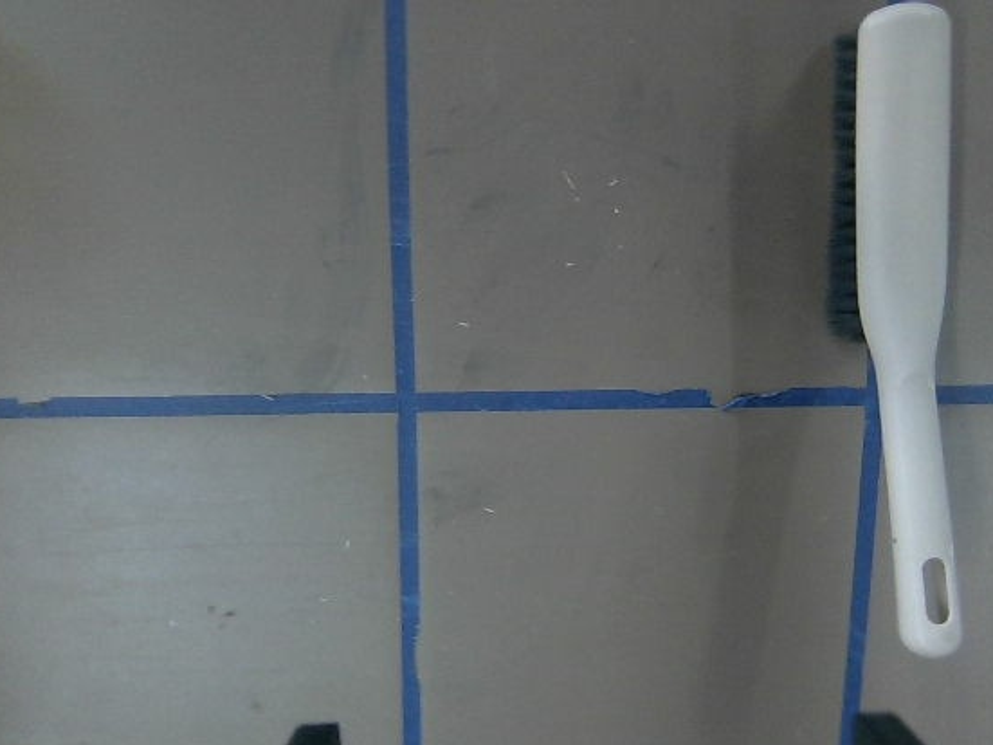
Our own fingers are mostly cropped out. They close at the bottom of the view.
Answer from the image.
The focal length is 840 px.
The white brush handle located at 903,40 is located 32.0 centimeters from the end effector's fingertips.
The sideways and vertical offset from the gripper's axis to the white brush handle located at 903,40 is 14.1 centimeters right and 20.0 centimeters up.
